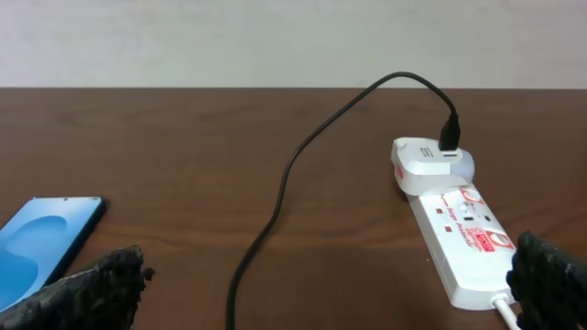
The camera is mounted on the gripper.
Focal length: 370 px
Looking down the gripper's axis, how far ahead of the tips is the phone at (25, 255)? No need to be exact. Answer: About 157mm
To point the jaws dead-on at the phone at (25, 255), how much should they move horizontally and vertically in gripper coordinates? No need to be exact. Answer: Left: 232mm, then down: 133mm
